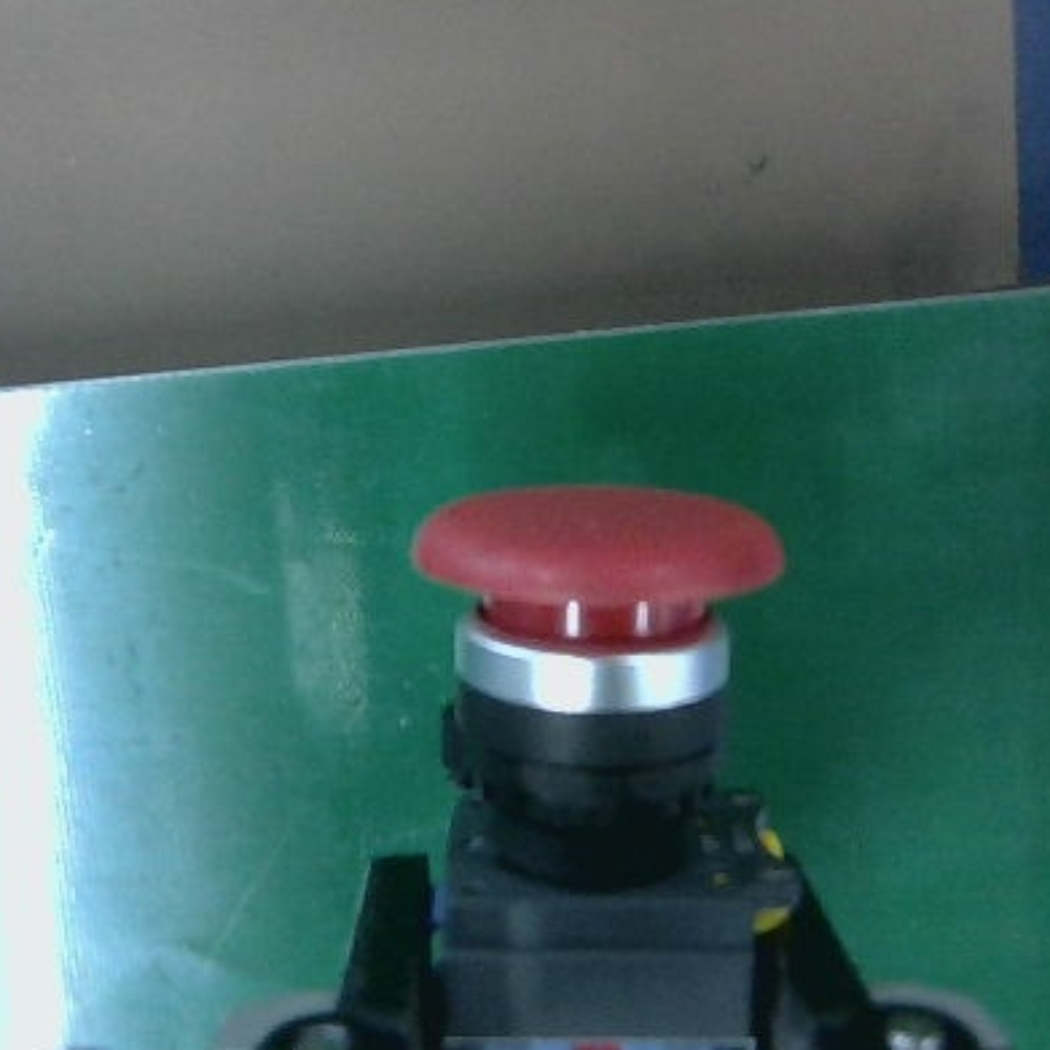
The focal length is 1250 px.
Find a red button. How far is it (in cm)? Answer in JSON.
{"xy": [594, 562], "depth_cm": 13.6}
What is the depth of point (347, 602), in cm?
18.7
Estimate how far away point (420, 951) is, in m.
0.134
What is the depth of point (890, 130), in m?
0.246
